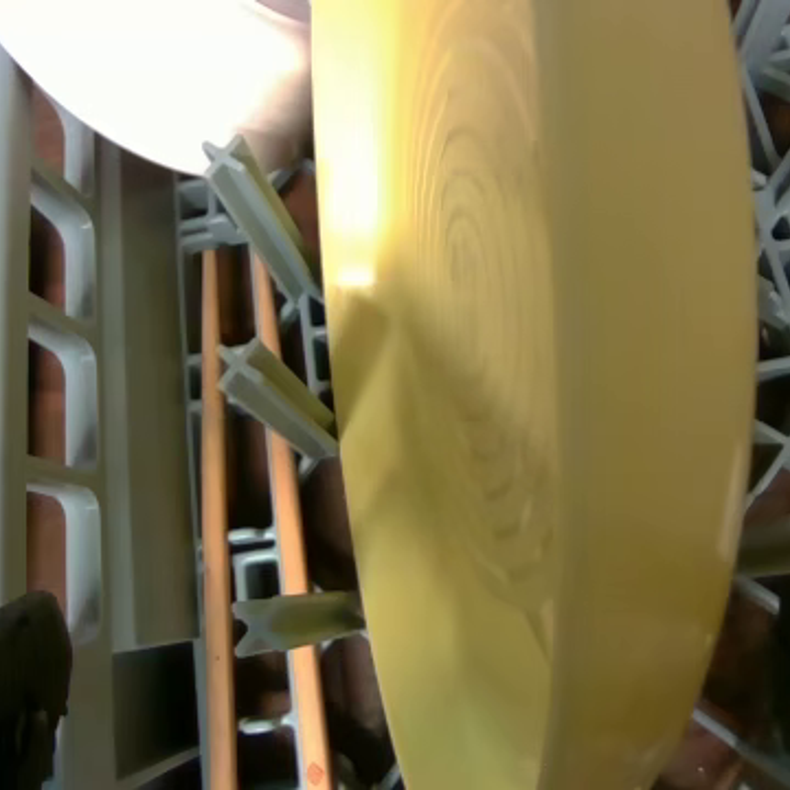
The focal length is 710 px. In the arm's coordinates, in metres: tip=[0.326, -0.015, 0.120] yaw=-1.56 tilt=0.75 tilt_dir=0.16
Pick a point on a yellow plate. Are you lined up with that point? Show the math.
Yellow plate: at (571, 573)
Spot straight below the gripper: (464, 634)
Gap right in the image ≈ 0.019 m
Gap up in the image ≈ 0.007 m
Image right, in the arm's axes = (cos(yaw), sin(yaw)) = (cos(-1.56), sin(-1.56)) = (0.011, -1.000)
Image up, in the arm's axes = (-sin(yaw), cos(yaw)) = (1.000, 0.011)
Move = gap right * image right + gap up * image up = 0.019 * (0.011, -1.000) + 0.007 * (1.000, 0.011) = (0.007, -0.019) m
Goal = tip + move = (0.326, -0.015) + (0.007, -0.019) = (0.333, -0.034) m
Distance to move = sqrt(0.007^2 + (-0.019)^2) = 0.02025 m
Lined up (within 0.02 m)? 0.02025 >= 0.02, so no
